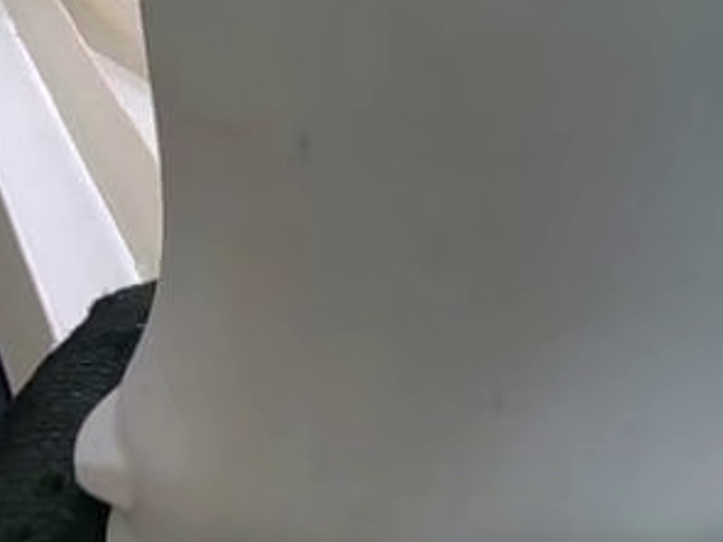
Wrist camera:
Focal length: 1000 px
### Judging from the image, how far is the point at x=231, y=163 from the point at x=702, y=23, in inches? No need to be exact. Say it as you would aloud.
one inch

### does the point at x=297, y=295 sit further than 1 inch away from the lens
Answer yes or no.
yes

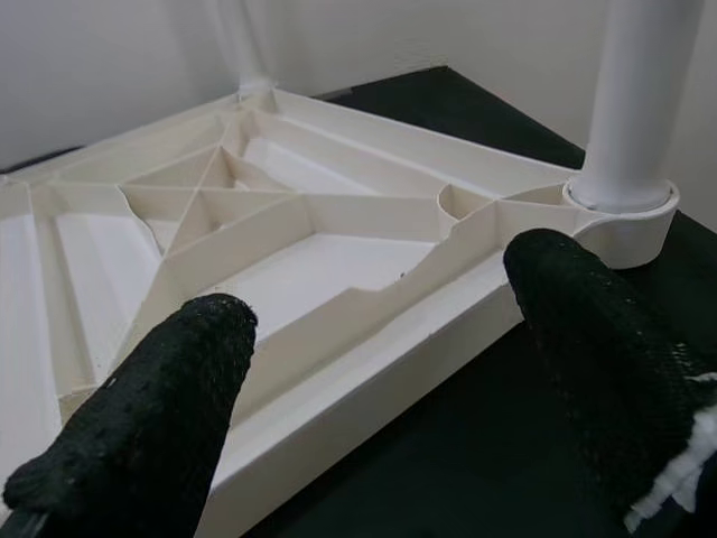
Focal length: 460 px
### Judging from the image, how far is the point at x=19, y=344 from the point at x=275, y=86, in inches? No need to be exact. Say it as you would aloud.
sixteen inches

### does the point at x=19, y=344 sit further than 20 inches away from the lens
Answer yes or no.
no

